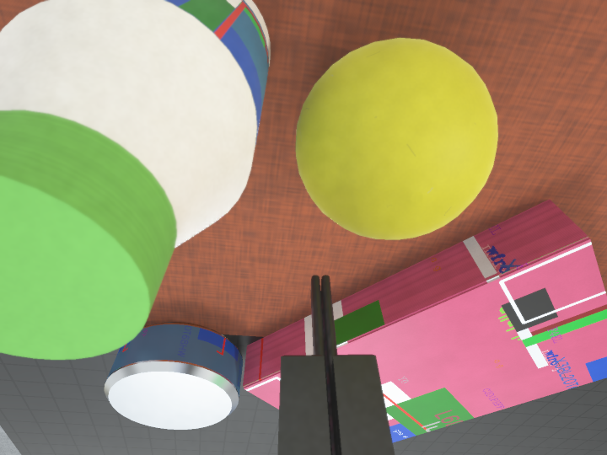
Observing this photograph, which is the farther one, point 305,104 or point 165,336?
point 165,336

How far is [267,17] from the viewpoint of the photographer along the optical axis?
0.129 m

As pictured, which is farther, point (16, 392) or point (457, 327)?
point (16, 392)

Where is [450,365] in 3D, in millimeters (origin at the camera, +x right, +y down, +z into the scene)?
(91, 85, 219)

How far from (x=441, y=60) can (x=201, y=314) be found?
19.8 centimetres

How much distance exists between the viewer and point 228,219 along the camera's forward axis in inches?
7.26

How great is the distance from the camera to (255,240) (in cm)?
19.4

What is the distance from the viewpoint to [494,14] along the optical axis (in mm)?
131

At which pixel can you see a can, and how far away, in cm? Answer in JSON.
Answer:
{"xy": [175, 377], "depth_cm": 21.1}

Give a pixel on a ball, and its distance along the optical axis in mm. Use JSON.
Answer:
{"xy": [396, 139], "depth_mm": 93}

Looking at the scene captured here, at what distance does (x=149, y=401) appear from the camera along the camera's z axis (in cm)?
22.8

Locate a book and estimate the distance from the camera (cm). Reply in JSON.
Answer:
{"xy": [468, 326], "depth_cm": 19.6}

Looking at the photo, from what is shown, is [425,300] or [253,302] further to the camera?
[253,302]

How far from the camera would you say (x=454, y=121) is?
0.093 meters

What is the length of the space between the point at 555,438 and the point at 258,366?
0.349m

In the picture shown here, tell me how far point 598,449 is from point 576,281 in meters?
0.364

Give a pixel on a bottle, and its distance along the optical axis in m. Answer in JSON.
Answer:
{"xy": [93, 190], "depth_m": 0.037}

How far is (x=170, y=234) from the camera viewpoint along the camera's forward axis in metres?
0.049

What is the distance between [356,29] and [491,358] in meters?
0.198

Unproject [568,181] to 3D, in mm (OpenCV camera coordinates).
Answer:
(131, -23, 176)

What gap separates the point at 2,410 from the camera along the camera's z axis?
301 millimetres
